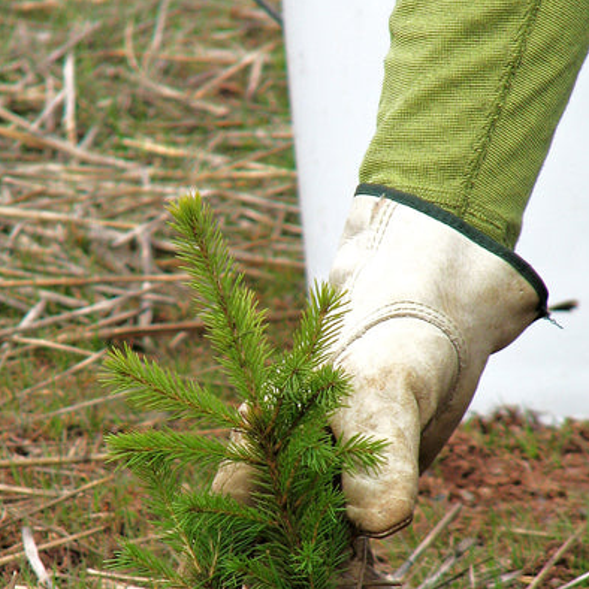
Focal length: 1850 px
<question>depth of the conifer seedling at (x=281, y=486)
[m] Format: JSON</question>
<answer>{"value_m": 0.846}</answer>
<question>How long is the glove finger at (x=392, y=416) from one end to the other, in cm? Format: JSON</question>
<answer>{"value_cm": 10.1}</answer>
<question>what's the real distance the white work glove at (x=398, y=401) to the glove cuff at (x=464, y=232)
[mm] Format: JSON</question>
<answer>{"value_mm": 97}</answer>
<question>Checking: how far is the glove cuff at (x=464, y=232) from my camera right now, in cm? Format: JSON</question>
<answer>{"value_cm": 89.6}</answer>
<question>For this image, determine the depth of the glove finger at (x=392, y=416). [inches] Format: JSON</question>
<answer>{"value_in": 33.7}</answer>
